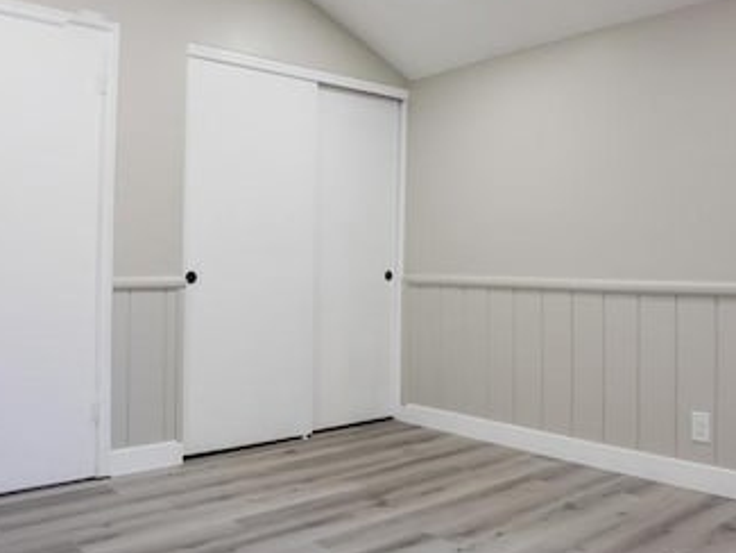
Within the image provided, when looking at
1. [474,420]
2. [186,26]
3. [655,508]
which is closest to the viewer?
[655,508]

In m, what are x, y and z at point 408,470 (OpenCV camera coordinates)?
(0.20, 0.94, 3.54)

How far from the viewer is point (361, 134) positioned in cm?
446

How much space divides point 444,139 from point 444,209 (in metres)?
0.44

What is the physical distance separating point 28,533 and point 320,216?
2.27 meters

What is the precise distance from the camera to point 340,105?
4.34 m

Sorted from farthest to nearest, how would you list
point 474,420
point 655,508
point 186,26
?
point 474,420 > point 186,26 > point 655,508

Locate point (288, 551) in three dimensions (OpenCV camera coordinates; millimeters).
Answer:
(-271, 946, 2525)

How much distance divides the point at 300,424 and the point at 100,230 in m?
1.60

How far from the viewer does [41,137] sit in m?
3.11

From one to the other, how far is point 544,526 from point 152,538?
146cm

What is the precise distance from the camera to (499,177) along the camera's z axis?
13.4 feet

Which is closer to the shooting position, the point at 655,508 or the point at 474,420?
the point at 655,508

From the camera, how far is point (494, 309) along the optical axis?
13.6 ft

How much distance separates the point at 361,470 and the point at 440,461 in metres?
0.45

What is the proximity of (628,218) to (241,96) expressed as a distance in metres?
2.12

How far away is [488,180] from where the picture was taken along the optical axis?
416 cm

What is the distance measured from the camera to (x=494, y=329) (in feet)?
13.6

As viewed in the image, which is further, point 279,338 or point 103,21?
point 279,338

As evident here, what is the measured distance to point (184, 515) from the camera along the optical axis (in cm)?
287

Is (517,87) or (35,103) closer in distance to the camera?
(35,103)

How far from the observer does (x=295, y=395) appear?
412 cm

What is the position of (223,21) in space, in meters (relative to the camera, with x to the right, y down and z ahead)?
(-0.76, -1.35, 3.69)
